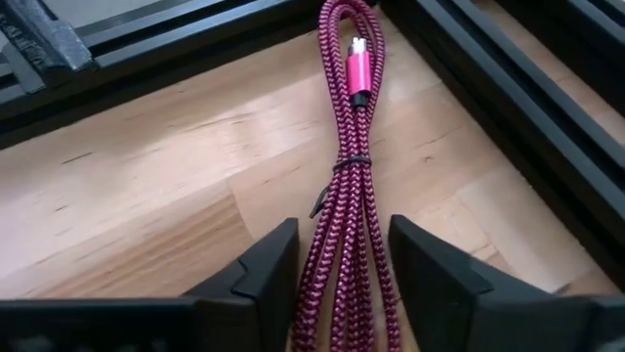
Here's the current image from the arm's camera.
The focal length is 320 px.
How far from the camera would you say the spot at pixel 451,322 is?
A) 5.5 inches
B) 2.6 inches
B
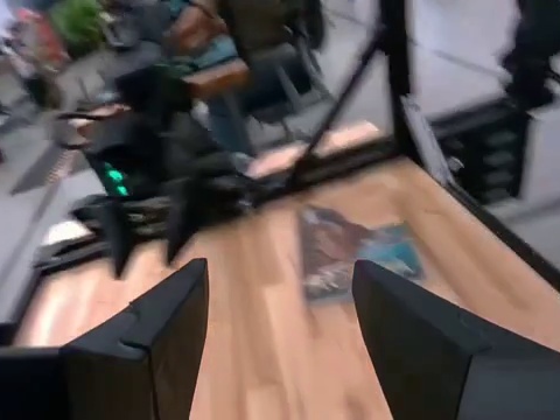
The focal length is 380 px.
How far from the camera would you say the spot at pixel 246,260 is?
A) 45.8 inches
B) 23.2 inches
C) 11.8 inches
B
